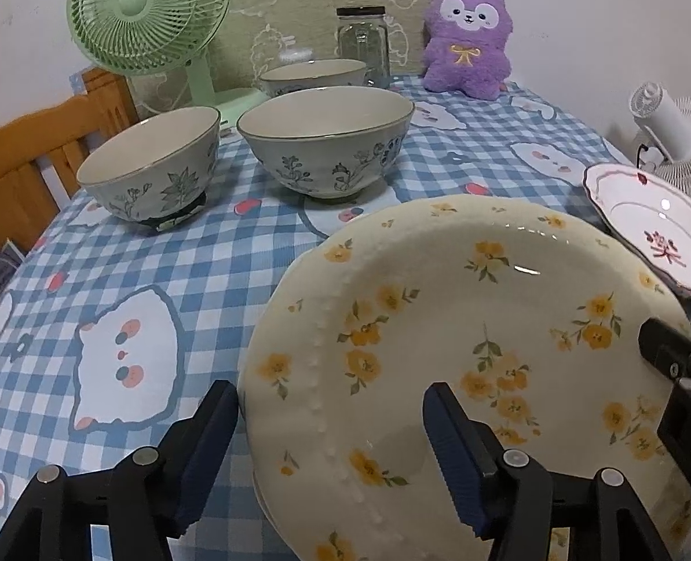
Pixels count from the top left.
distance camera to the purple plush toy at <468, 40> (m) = 0.410
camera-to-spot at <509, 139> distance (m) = 0.345
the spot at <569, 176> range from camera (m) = 0.286
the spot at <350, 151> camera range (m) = 0.204
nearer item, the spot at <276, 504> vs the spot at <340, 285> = spot at <276, 504>
